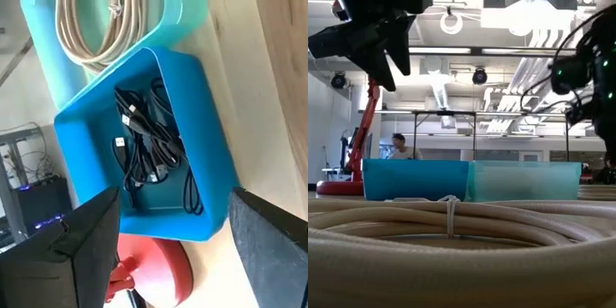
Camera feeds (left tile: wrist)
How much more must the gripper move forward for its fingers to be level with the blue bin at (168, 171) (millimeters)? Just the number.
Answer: 225
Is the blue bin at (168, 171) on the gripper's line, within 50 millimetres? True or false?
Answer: false
